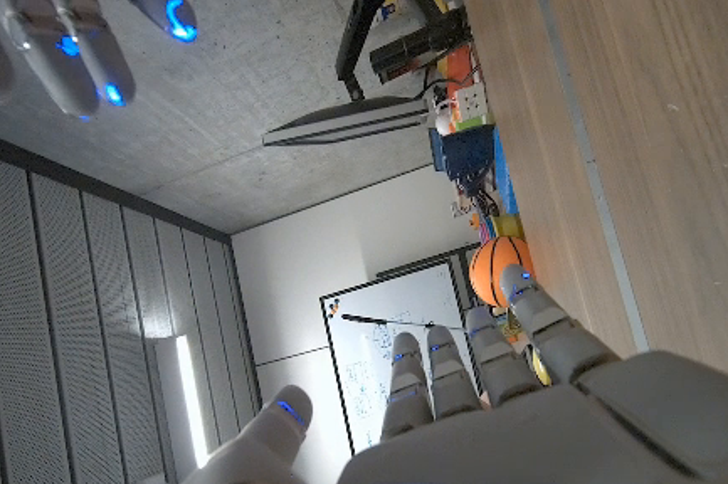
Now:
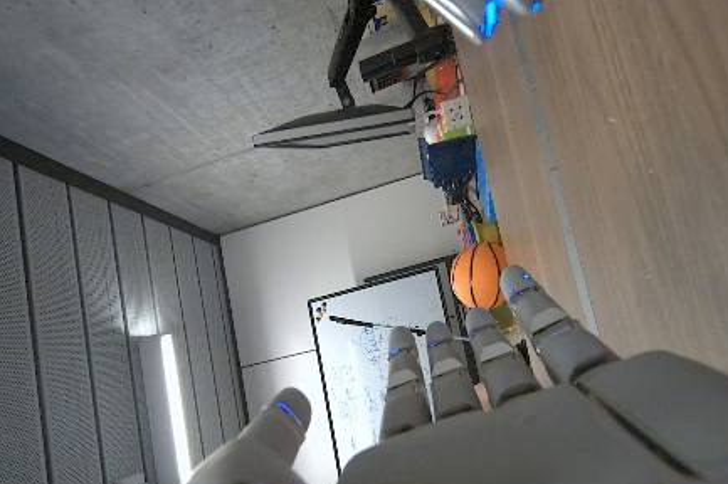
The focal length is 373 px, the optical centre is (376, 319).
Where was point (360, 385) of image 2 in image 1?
[375, 382]
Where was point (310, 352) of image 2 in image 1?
[324, 348]
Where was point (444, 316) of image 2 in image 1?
[458, 311]
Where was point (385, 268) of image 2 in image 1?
[397, 262]
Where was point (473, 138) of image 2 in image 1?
[490, 128]
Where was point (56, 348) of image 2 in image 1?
[75, 353]
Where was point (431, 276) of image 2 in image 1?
[444, 269]
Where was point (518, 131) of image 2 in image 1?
[547, 120]
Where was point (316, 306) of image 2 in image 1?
[329, 303]
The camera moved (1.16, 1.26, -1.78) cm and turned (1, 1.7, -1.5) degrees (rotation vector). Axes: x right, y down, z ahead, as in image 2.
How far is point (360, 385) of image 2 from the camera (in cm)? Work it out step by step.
Same point in image 1: (375, 382)
Lens distortion: small
Without the rotation = (375, 382) rotated by (-1, -1.7, 1.5) degrees = (362, 389)
Shift in y = 389 - 385 = 4 px, too small to triangulate
Estimated depth ≈ 200.0 cm
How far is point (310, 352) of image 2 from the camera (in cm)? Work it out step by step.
Same point in image 1: (324, 348)
Lens distortion: small
Without the rotation = (324, 348) rotated by (-1, -1.7, 1.5) degrees = (312, 353)
Shift in x = 312 - 310 = 2 px, too small to triangulate
Estimated depth ≈ 230.0 cm
